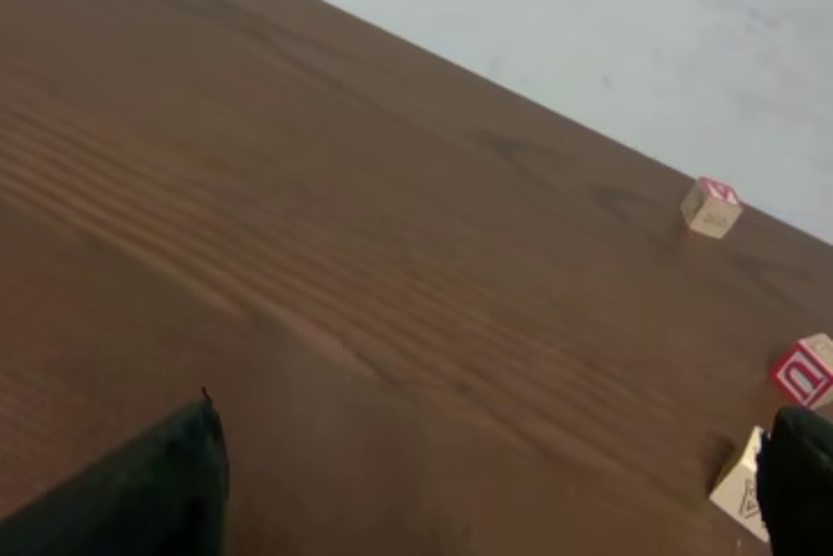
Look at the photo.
Question: Tell me how much farther the gripper must advance to line up with the red-lettered cube at (817,371).
a: 25.4 cm b: 39.7 cm c: 96.6 cm d: 61.9 cm
Answer: a

Question: Tell me which way, left or right, the TCP should go for the red-lettered cube at (817,371).
a: left b: right
Answer: b

